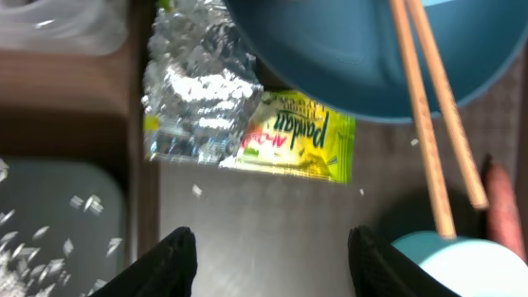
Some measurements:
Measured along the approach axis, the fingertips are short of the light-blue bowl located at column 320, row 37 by 13.5 cm.
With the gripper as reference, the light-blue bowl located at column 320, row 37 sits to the right.
